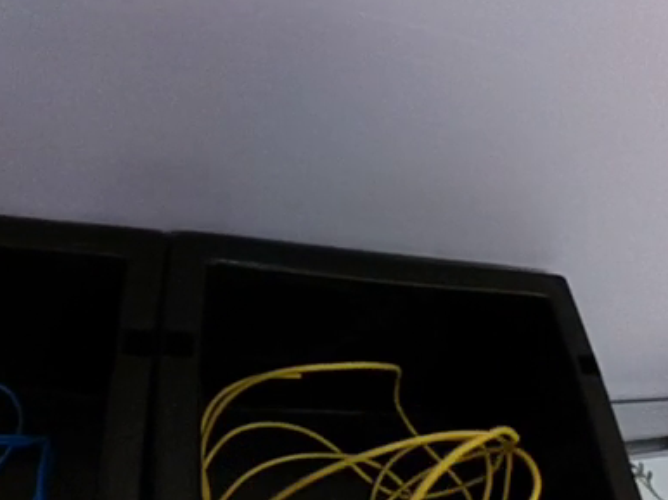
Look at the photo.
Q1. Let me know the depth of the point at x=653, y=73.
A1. It's about 13.0 cm away.

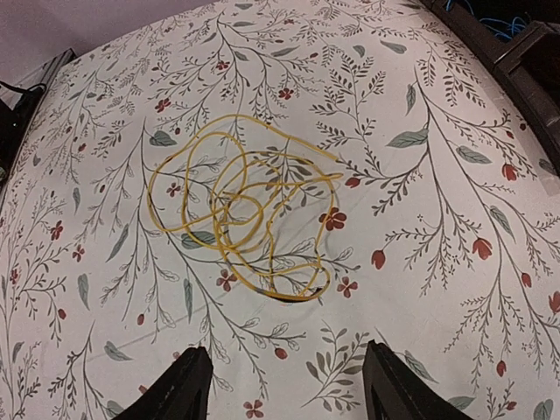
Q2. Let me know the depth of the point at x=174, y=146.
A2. It's about 24.6 cm away.

